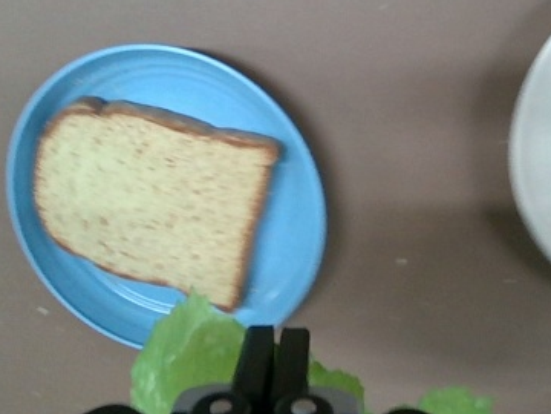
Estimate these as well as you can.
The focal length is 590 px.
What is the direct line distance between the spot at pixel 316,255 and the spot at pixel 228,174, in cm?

6.9cm

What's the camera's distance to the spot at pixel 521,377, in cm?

37.8cm

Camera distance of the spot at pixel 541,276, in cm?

35.0cm

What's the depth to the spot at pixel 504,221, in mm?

343mm

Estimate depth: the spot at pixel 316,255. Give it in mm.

349mm

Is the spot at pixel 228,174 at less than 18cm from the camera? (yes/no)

no

